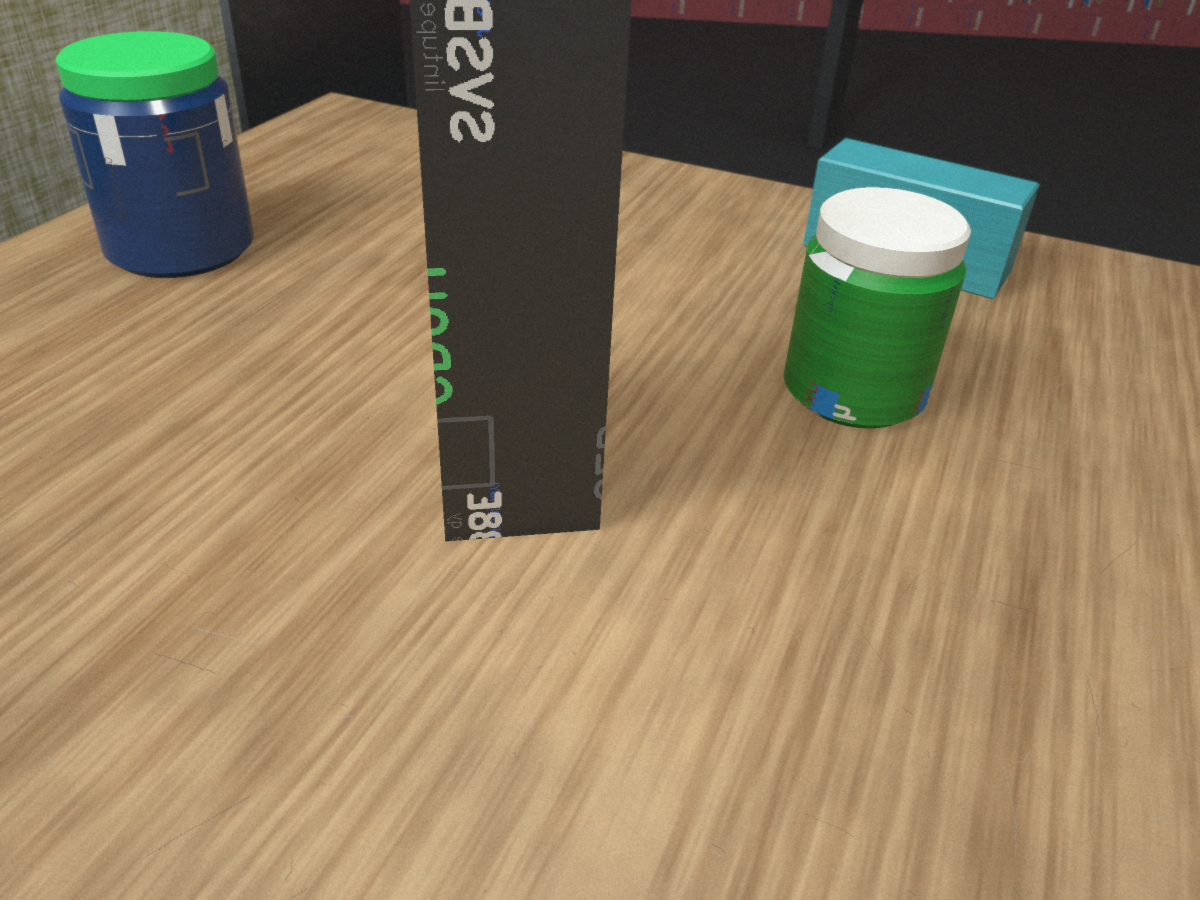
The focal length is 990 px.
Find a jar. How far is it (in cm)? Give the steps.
Pixel: (156, 152)
Endpoints: (133, 32), (176, 277)
Size in the image = √((176 - 133)² + (277 - 32)²) = 249 px
Real size ≈ 12.9 cm
Depth = focal length × real size / size in the image = 990 × 12.9 / 249 = 51.3 cm
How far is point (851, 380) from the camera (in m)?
0.448
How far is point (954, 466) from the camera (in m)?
0.447
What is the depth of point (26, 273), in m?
0.551
